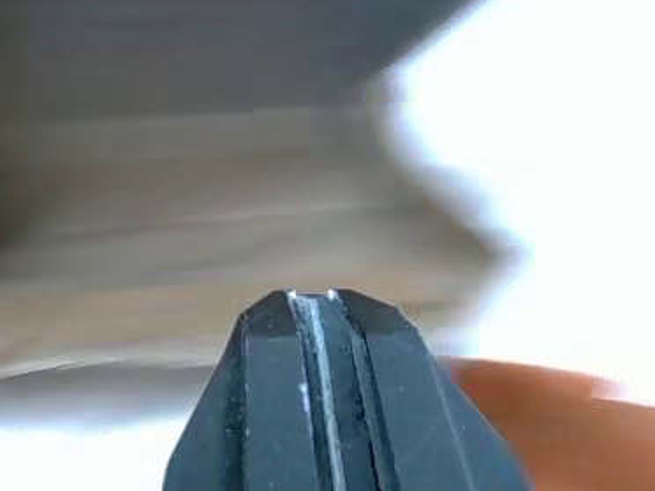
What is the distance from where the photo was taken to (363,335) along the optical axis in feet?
0.255

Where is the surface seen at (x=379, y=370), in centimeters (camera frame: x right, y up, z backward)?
(0.5, -1.3, -7.2)

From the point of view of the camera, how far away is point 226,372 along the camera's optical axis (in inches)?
2.92

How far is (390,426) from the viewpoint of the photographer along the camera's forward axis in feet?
0.215

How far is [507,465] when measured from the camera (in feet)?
0.215

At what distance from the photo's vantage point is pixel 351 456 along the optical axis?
2.53 inches

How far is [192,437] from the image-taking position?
6.6 cm

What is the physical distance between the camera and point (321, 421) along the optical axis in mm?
67

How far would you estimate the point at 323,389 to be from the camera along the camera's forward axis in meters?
0.070
